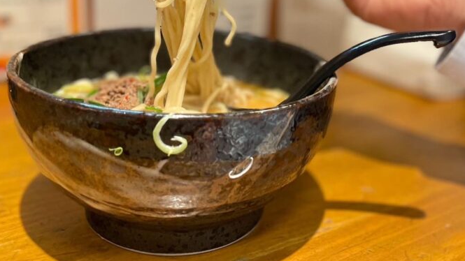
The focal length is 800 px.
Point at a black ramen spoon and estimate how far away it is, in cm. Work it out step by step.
Position in the image: (360, 51)
Edges: (282, 102), (452, 29)
Span in pixels = sqrt((452 - 282)**2 + (102 - 29)**2) = 185 px
Physical span ~ 10.5 cm
Depth = focal length * physical span / span in pixels = 800 * 10.5 / 185 = 45.4 cm
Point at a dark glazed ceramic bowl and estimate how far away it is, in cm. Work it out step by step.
Position in the image: (145, 172)
Edges: (19, 126), (311, 158)
Span in pixels = sqrt((311 - 19)**2 + (158 - 126)**2) = 294 px
Physical span ~ 15.3 cm
Depth = focal length * physical span / span in pixels = 800 * 15.3 / 294 = 41.6 cm
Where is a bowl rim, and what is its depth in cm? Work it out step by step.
Position in the image: (175, 116)
Edges: (6, 73), (333, 90)
Span in pixels = sqrt((333 - 6)**2 + (90 - 73)**2) = 327 px
Physical span ~ 17.0 cm
Depth = focal length * physical span / span in pixels = 800 * 17.0 / 327 = 41.6 cm
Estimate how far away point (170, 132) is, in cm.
39.2
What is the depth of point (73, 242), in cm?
45.3
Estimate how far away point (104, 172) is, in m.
0.401
